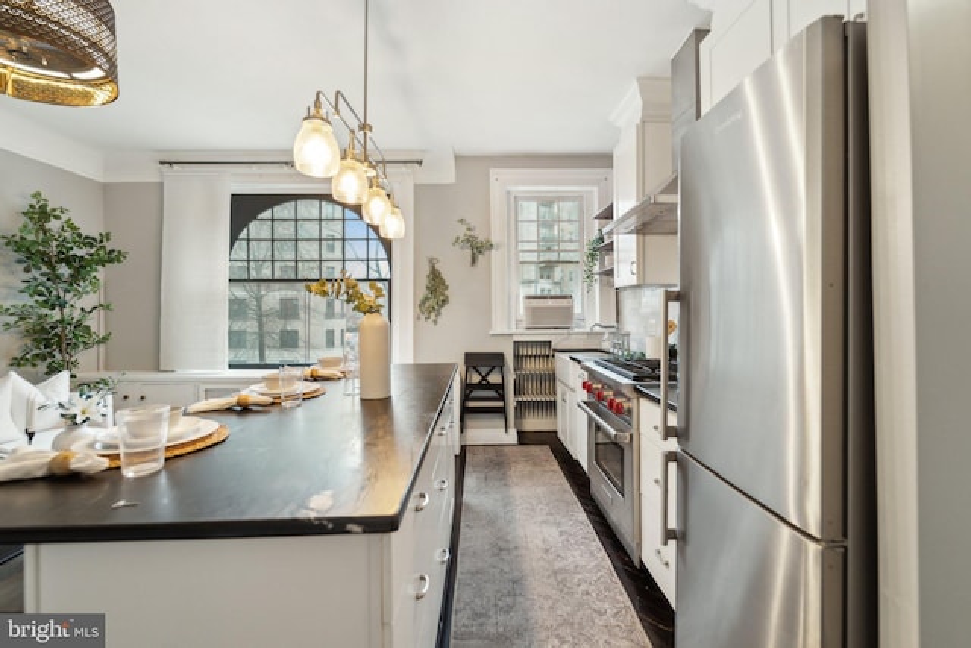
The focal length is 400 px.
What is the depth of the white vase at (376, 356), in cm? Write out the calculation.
Opposite edges: (373, 312), (375, 400)
Physical size: about 33.7 cm
Size in pixels = sqrt((375 - 373)^2 + (400 - 312)^2) = 88 px
Distance = focal length * physical size / size in pixels = 400 * 33.7 / 88 = 153.2 cm
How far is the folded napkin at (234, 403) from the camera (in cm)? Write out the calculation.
Opposite edges: (185, 408), (273, 398)
Physical size: about 31.2 cm
Size in pixels = sqrt((273 - 185)^2 + (408 - 398)^2) = 89 px
Distance = focal length * physical size / size in pixels = 400 * 31.2 / 89 = 140.2 cm
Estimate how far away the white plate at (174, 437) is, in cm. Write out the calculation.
Opposite edges: (94, 444), (219, 425)
Physical size: about 31.7 cm
Size in pixels = sqrt((219 - 94)^2 + (444 - 425)^2) = 126 px
Distance = focal length * physical size / size in pixels = 400 * 31.7 / 126 = 100.6 cm
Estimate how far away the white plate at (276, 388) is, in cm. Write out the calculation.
Opposite edges: (246, 390), (324, 390)
Physical size: about 31.4 cm
Size in pixels = 324 - 246 = 78 px
Distance = focal length * physical size / size in pixels = 400 * 31.4 / 78 = 161.0 cm
